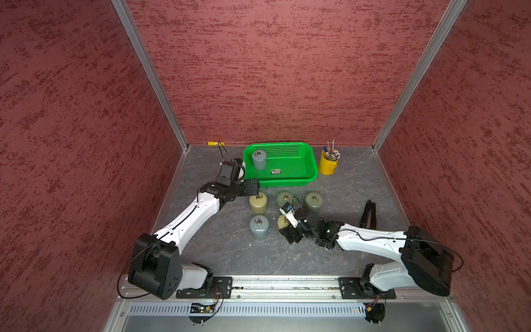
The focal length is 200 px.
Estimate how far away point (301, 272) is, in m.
0.795
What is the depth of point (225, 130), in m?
1.190
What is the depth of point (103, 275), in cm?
66.6
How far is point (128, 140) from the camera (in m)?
0.785
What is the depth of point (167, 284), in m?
0.417
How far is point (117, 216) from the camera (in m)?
0.726
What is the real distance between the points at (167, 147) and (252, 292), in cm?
82.0
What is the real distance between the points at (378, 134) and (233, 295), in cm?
112.6
